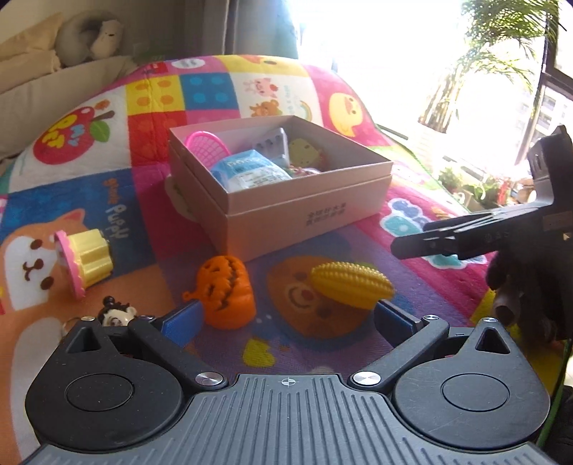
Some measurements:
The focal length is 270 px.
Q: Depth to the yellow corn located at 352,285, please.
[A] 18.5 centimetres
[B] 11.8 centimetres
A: [A] 18.5 centimetres
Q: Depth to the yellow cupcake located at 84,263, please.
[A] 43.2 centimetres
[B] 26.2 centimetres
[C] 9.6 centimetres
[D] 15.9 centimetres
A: [D] 15.9 centimetres
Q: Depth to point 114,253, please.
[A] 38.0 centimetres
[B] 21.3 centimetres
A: [B] 21.3 centimetres
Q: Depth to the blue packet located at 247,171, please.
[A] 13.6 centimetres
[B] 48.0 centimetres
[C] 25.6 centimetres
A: [C] 25.6 centimetres
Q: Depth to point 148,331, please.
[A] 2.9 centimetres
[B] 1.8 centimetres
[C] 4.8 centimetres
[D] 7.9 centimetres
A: [D] 7.9 centimetres
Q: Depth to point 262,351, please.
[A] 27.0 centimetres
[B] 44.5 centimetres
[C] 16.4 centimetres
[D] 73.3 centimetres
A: [C] 16.4 centimetres
